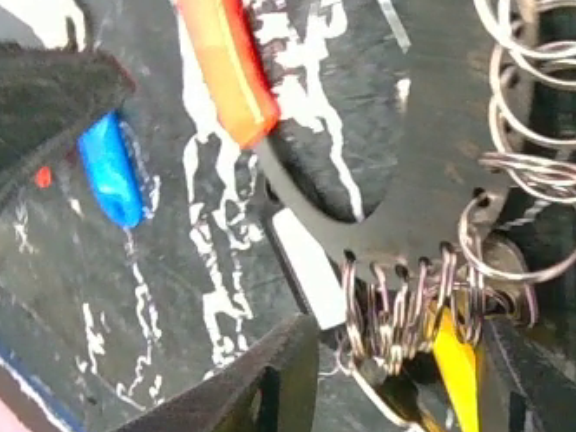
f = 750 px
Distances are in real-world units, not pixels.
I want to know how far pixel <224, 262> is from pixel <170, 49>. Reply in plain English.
6.2 cm or so.
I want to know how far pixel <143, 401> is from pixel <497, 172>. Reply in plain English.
22.2 cm or so.
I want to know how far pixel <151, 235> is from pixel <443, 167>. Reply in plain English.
12.7 cm or so.
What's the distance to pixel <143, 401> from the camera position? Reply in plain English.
Roughly 31.8 cm from the viewpoint.
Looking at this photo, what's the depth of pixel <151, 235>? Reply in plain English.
24.9 cm from the camera.
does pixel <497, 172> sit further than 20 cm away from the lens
no
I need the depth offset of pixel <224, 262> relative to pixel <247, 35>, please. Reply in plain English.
5.1 cm, approximately.
